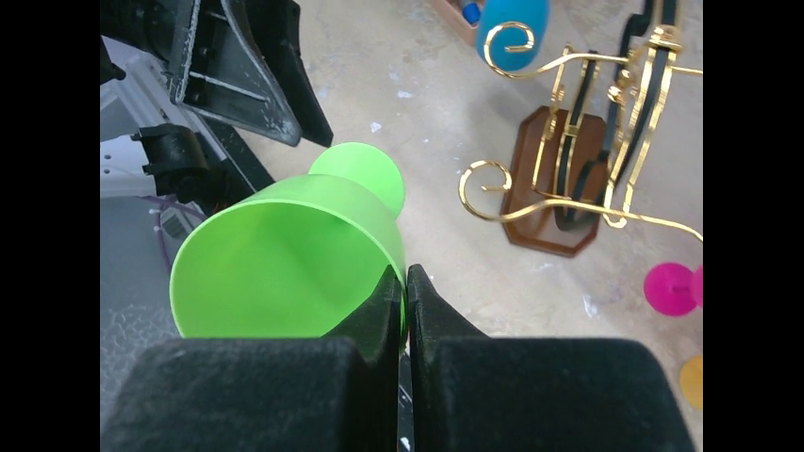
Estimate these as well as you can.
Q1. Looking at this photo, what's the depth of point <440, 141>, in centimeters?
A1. ~57.6 centimeters

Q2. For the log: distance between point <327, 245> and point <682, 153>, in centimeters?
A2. ~57.5 centimeters

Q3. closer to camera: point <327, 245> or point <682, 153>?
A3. point <327, 245>

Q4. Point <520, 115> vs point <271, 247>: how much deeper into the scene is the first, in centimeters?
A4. ~39.7 centimeters

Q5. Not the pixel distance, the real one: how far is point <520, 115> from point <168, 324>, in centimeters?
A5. ~63.3 centimeters

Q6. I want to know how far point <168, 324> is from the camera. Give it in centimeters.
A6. ~56.5 centimeters

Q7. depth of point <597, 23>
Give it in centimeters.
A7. ~58.0 centimeters

